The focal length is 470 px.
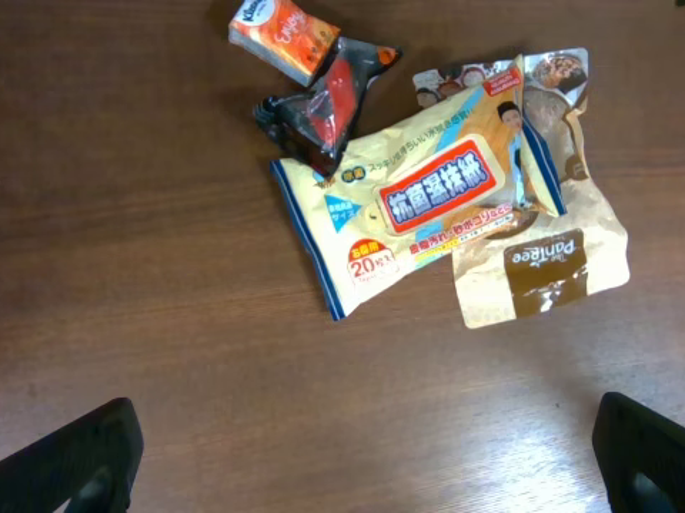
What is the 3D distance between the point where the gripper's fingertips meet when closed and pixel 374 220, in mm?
274

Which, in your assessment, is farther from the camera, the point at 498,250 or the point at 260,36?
the point at 498,250

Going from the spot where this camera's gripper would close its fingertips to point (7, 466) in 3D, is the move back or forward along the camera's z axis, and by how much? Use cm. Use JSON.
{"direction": "back", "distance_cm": 2.6}

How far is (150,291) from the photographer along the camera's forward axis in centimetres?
36.5

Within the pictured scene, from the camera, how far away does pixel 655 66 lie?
0.45m

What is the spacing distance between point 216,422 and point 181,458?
0.116 ft

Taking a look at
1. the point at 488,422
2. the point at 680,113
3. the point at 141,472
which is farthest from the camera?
the point at 680,113

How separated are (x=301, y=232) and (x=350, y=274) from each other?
51 mm

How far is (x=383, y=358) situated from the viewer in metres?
0.39

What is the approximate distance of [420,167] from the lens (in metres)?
0.36

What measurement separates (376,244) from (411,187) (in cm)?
5.3

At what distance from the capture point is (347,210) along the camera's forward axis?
1.198 feet

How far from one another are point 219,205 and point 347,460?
231mm

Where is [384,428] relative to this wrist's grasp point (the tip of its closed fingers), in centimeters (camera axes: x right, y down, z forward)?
(3.1, 10.9, 28.8)

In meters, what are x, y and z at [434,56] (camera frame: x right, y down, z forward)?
(0.084, -0.181, 0.413)

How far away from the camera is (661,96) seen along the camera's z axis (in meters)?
0.45

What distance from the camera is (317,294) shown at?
15.09 inches

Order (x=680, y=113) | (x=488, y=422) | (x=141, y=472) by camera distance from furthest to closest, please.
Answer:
(x=680, y=113) > (x=488, y=422) > (x=141, y=472)

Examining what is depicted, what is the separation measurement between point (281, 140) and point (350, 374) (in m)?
0.20

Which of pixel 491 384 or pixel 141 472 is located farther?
pixel 491 384

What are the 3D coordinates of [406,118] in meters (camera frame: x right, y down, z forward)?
(0.056, -0.121, 0.404)

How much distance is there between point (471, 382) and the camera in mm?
397

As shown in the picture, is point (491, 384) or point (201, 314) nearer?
point (201, 314)

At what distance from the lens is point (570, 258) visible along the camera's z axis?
38.3 cm

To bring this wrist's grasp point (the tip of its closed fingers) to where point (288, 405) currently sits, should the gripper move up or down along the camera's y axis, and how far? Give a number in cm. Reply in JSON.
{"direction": "down", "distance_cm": 8.5}

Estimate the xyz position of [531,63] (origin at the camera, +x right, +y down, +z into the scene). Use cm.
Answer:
(16.7, -17.1, 39.8)

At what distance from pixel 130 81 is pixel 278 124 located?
12.4 centimetres
